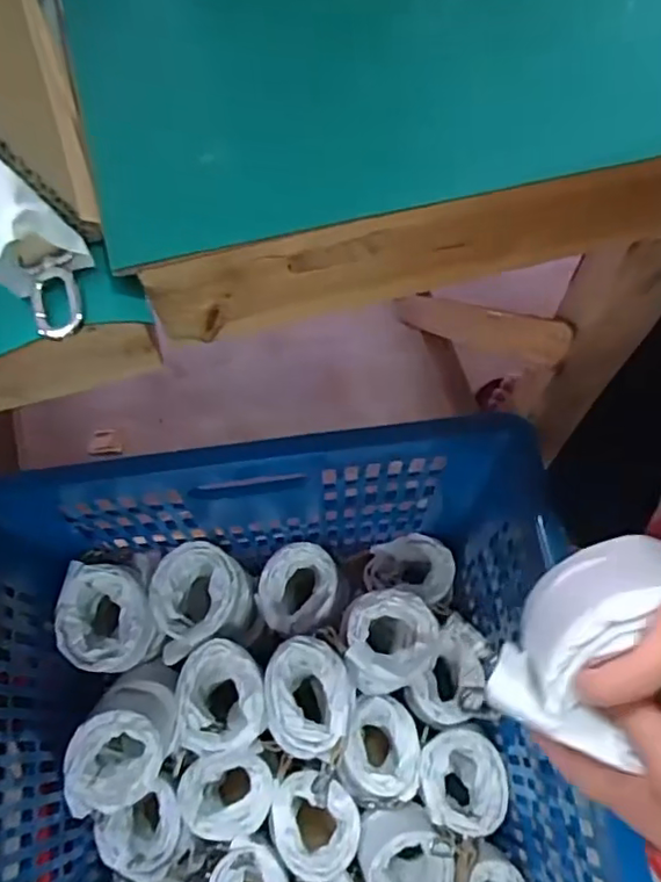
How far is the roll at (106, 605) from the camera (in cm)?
70.6
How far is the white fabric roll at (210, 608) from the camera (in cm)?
74.0
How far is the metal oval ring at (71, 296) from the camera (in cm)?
24.7
